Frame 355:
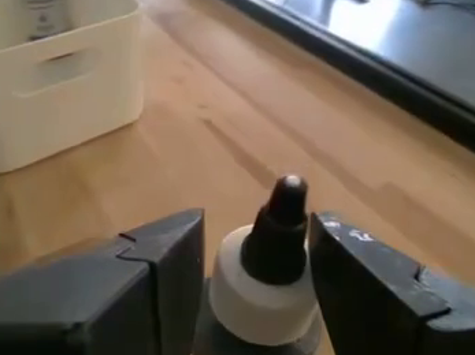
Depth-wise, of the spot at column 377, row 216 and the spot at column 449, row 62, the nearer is the spot at column 377, row 216.
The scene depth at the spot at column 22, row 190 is 26.9 centimeters.
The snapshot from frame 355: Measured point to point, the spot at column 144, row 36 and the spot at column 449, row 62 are 226.7 centimeters apart.
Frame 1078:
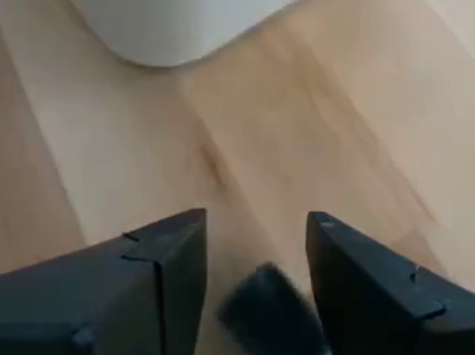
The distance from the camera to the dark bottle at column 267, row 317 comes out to 11.2 centimeters.
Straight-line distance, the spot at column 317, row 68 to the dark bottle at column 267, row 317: 8.0 centimeters.
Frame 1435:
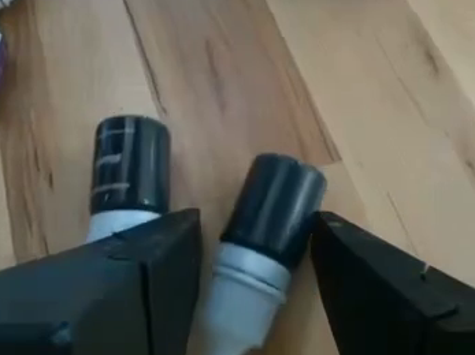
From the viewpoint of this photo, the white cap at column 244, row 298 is 9.5 centimeters away.
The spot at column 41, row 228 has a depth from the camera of 11.2 centimeters.
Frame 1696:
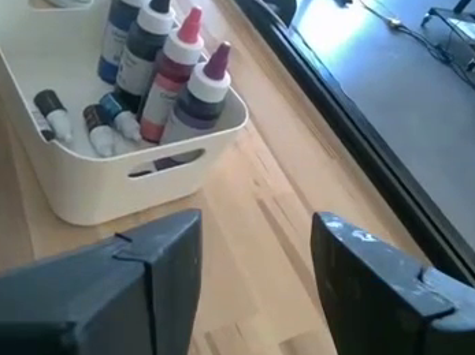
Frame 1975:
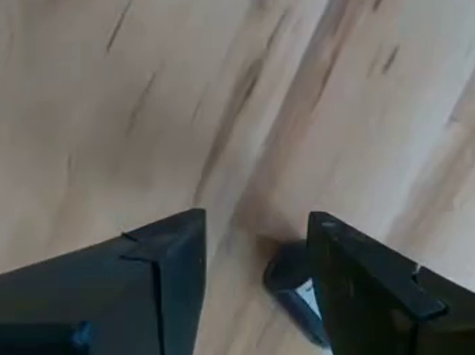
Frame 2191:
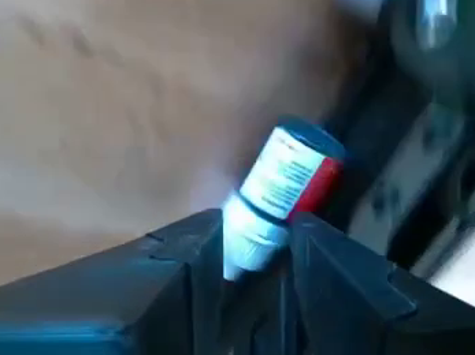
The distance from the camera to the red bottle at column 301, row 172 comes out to 10.6 centimeters.
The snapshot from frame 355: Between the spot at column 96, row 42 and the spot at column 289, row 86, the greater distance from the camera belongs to the spot at column 289, row 86.
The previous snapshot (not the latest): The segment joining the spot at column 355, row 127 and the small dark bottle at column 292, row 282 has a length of 4.6 centimeters.
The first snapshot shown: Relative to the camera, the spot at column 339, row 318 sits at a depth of 8.8 centimeters.
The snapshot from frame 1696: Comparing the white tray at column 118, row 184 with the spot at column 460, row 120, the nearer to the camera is the white tray at column 118, row 184.
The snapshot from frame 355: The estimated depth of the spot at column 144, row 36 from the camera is 44.3 centimeters.
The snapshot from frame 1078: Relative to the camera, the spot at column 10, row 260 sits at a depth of 12.0 centimeters.
